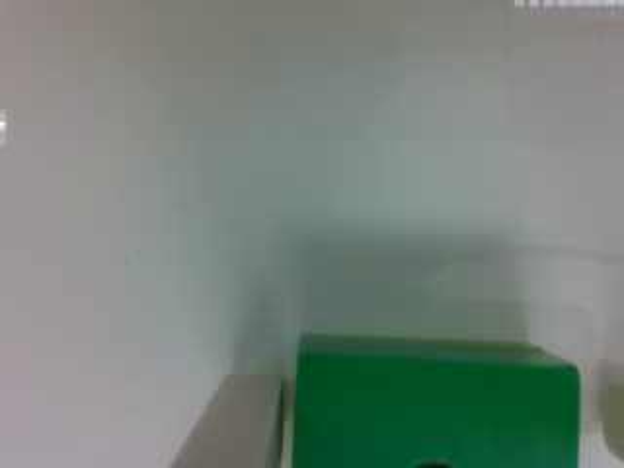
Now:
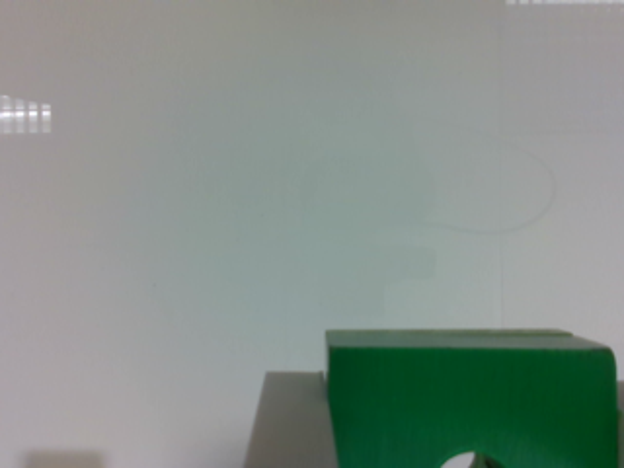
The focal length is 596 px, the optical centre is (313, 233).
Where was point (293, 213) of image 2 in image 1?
[253, 197]
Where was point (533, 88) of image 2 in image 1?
out of view
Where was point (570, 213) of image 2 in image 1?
out of view
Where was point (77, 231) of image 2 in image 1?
out of view
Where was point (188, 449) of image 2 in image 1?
out of view
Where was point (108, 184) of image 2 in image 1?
out of view
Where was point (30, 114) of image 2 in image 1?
out of view
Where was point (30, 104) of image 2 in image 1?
out of view
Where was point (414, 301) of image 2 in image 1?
hidden
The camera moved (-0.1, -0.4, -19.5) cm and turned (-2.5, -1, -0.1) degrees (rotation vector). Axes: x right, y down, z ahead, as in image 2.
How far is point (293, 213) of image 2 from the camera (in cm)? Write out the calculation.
Same point in image 1: (253, 197)
Lens distortion: small
With the camera's turn undone = (253, 197) rotated by (2.5, 1, 0.1) degrees = (263, 171)
Disparity in y = 171 - 213 = -42 px
Pixels from centre = 171 - 233 = -62 px
Depth = (focal length * move down - pixels from centre * move ahead) / disparity = (596 * (-0.4) - (-62) * (-19.5)) / (-42) = (-238.4 - 1209) / (-42) = -1447.4 / (-42) = 34.5 cm
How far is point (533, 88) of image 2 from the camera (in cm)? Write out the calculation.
Same point in image 1: out of view, so can't triangulate
Estimated depth ~ 34.5 cm
